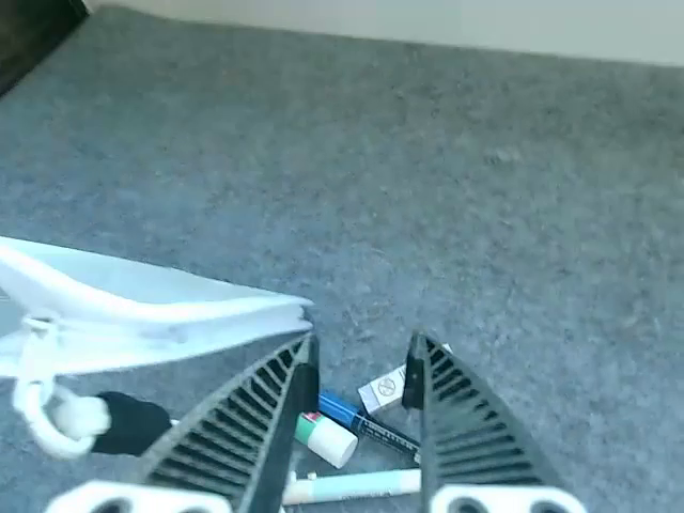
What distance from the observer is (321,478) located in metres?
0.270

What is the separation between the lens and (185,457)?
8.3 cm

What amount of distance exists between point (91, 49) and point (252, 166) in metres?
0.316

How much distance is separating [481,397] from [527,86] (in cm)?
36.3

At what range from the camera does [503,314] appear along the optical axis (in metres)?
0.302

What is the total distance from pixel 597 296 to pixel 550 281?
0.028 m

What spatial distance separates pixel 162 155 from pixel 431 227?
26.0cm

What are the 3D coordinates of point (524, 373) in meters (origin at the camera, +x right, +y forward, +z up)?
(0.099, 0.282, -0.068)

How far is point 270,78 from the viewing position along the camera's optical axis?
1.556ft

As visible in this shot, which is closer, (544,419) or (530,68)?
(544,419)

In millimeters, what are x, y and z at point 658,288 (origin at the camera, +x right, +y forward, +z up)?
(183, 291, -19)

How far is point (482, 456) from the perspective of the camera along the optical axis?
0.279 feet

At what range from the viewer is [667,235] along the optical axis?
307 mm

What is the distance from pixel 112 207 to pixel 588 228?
1.242ft

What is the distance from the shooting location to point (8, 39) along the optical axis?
0.564m

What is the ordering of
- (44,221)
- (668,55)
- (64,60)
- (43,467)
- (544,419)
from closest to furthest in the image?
1. (544,419)
2. (43,467)
3. (668,55)
4. (44,221)
5. (64,60)

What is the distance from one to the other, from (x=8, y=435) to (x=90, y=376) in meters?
0.065

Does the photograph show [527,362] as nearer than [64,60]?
Yes

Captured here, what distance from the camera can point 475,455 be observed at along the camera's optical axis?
0.085m

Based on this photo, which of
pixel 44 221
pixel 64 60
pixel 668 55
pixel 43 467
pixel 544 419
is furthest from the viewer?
pixel 64 60

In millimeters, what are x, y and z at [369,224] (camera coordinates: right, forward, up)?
(11, 359, 24)

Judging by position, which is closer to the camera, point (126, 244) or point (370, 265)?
point (370, 265)

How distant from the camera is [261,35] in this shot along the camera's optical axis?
20.31 inches
